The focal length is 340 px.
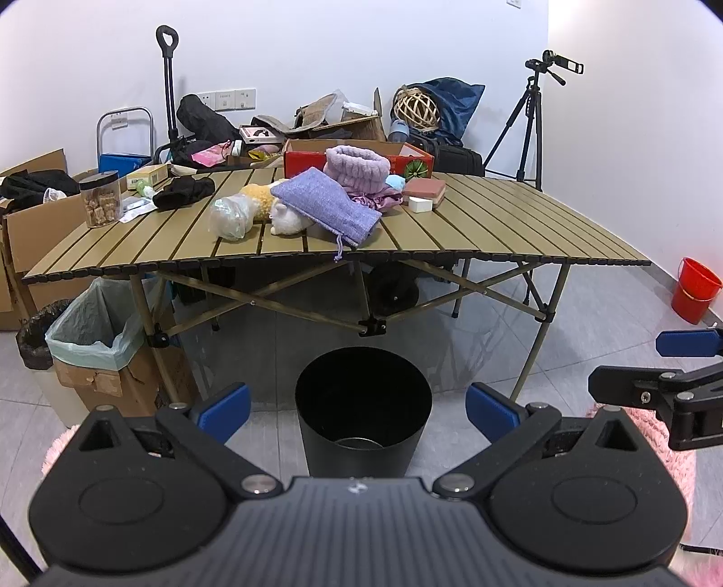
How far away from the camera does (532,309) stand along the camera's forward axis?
64.3 centimetres

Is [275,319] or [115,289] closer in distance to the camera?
[115,289]

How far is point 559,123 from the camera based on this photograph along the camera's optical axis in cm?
167.3

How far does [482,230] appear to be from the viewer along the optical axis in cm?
52.9

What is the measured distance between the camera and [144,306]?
49.5 cm

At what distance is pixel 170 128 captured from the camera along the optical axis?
957mm

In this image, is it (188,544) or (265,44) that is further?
(265,44)

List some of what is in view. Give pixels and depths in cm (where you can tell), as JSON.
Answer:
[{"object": "green bag", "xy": [94, 334]}, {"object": "black round trash bin", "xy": [361, 406], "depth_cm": 67.1}, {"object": "folding table", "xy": [519, 225], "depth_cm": 57.9}, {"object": "jar", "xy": [100, 198], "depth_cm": 47.2}, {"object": "red bucket", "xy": [694, 289]}, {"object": "purple pouch", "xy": [326, 206], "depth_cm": 42.1}]

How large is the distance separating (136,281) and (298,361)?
568 millimetres

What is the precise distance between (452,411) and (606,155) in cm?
177.2

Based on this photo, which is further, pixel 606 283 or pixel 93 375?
pixel 606 283

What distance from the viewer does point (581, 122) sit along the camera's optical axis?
4.961 feet

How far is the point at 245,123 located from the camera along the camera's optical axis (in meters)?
1.239

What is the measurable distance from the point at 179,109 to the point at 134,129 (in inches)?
10.33

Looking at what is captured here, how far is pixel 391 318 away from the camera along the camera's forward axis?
61.1 cm

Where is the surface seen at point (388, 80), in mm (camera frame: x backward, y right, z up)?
(-1244, 130, 976)

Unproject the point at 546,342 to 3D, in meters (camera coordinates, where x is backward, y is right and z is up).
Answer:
(-1.078, 0.672, -0.144)

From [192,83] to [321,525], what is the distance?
158.0 cm
